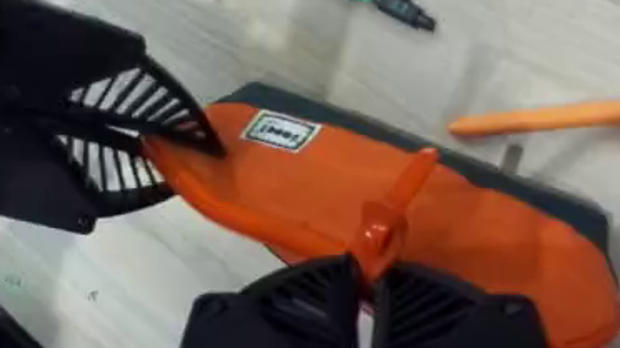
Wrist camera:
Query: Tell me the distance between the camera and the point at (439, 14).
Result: 0.302 m
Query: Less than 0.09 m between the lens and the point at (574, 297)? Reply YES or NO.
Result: NO
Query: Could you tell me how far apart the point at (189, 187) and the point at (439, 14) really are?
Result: 0.149 m
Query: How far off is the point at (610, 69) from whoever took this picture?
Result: 0.266 m
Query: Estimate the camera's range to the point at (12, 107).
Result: 0.244 m
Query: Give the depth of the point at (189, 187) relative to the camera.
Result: 0.254 m
